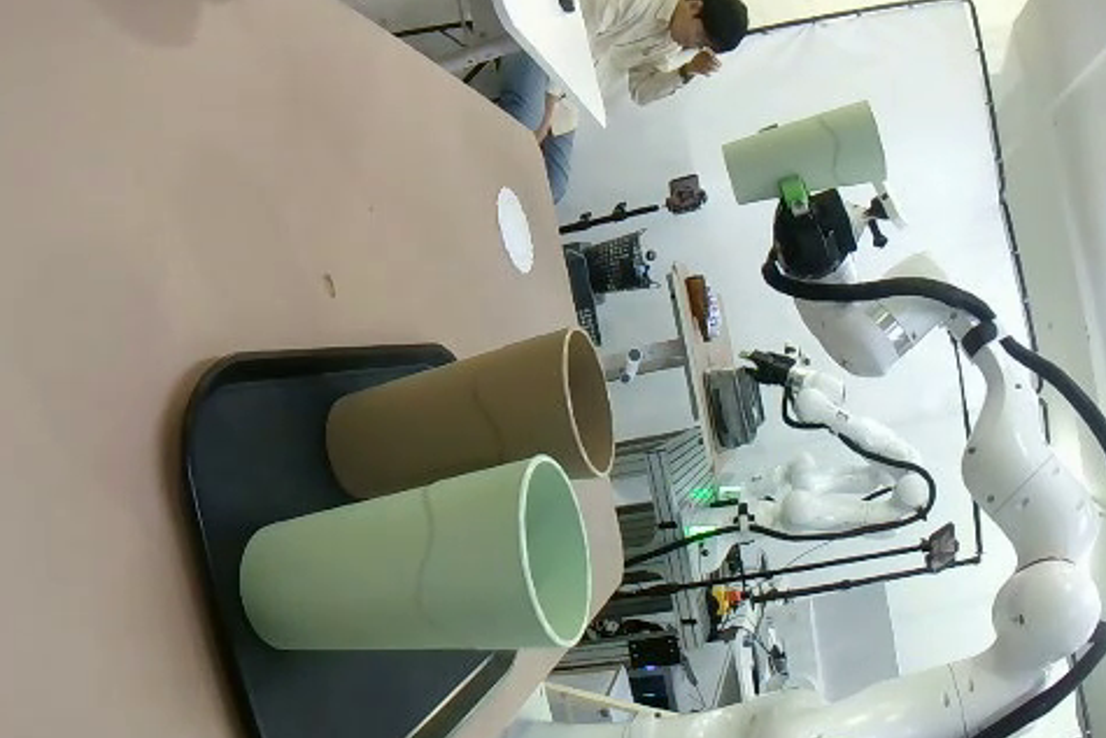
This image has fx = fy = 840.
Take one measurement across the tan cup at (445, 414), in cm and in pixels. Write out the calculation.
Physical size ≈ 16.6 cm
Opposite edges: (327, 425), (608, 401)
Size in the image = √((608 − 327)² + (425 − 401)²) = 282 px
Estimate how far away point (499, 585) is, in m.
0.336
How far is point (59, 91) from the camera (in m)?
0.296
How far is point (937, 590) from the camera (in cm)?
325.2
